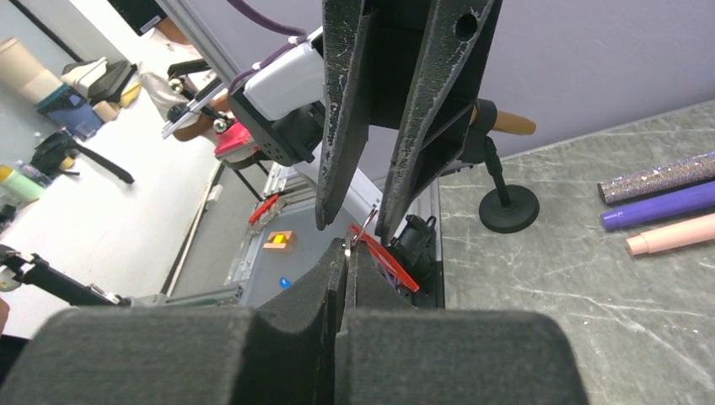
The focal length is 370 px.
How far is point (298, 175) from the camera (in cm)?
114.5
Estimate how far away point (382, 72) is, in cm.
17.6
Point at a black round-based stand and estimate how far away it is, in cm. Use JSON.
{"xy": [510, 218], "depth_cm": 68.0}
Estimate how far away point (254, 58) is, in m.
0.723
